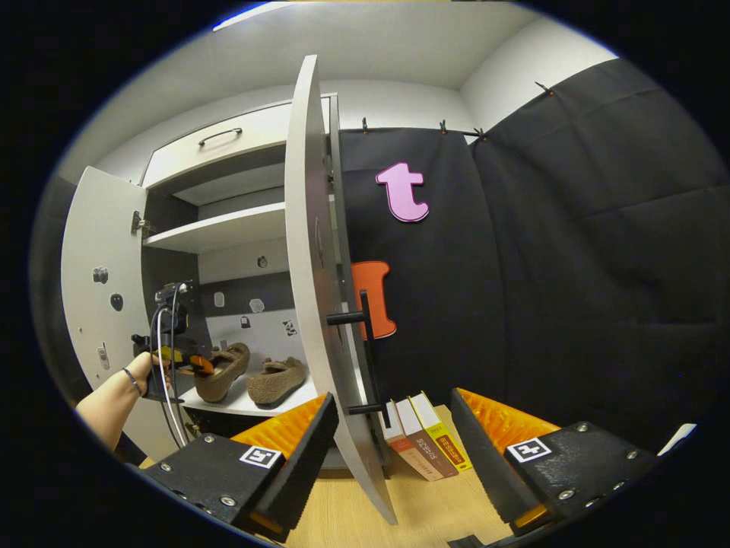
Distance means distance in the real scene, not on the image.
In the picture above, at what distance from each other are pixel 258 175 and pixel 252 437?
0.690 metres

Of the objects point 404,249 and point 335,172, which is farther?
point 404,249

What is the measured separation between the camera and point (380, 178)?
2.900 feet

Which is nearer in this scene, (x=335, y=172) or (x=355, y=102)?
(x=335, y=172)

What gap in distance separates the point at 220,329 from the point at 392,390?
0.655 metres

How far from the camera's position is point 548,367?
0.618 m

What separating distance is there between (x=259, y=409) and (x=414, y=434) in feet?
1.105

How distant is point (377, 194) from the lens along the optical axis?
879 millimetres

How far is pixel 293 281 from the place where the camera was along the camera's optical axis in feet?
0.528

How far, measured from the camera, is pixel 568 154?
0.511 meters

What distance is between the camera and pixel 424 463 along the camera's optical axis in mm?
370

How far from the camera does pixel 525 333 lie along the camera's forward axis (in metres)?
0.756

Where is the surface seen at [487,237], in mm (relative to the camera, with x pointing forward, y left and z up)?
(879, -489, 168)

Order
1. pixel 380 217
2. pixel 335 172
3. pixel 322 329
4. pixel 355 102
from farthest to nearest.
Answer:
pixel 355 102 > pixel 380 217 > pixel 335 172 > pixel 322 329

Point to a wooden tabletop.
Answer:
(425, 510)

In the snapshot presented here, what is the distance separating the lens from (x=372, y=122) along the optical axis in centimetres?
100.1

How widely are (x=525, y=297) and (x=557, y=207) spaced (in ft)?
1.323

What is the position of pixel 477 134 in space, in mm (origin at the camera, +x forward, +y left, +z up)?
(973, -563, 836)
